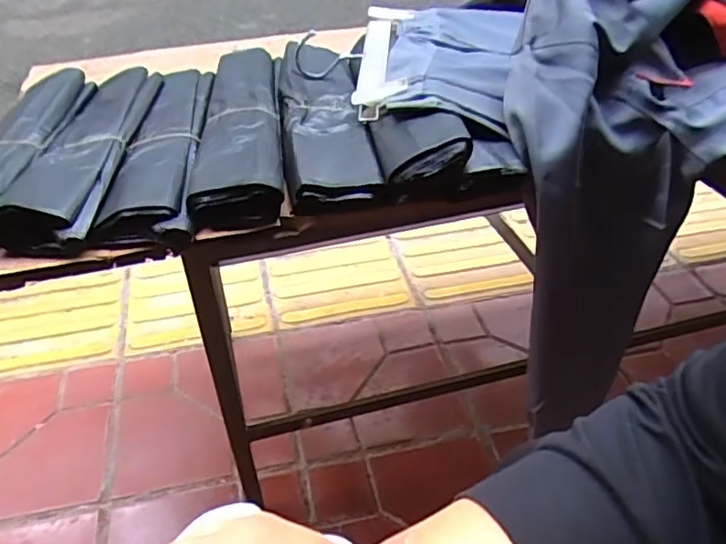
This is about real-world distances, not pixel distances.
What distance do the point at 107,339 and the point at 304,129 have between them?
0.766 metres

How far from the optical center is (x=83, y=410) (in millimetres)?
1028

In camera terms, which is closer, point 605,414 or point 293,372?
point 605,414

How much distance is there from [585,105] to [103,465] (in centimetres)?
88.3

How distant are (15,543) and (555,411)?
0.800m

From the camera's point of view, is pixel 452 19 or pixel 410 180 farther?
pixel 452 19

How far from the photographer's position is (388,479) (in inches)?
36.64

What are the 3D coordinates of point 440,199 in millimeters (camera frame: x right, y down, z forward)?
(73, -69, 556)

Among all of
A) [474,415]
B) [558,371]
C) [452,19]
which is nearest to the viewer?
[558,371]

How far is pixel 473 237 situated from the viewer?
1.415 meters

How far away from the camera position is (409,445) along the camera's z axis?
0.980m

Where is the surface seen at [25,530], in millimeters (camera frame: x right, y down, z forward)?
(-513, 393, 858)

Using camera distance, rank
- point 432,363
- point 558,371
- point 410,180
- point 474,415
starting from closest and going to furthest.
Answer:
point 410,180 → point 558,371 → point 474,415 → point 432,363

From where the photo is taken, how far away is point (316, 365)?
1113mm

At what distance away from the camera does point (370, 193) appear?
1.726 feet

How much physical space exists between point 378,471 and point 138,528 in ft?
1.241

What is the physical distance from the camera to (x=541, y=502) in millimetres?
307

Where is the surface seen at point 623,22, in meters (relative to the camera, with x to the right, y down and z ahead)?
(0.245, -0.235, 0.564)

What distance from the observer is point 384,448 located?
3.183ft

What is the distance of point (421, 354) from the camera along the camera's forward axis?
1156mm

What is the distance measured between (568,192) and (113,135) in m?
0.464

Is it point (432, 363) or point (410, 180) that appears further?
point (432, 363)

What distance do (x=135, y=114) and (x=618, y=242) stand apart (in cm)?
54.3
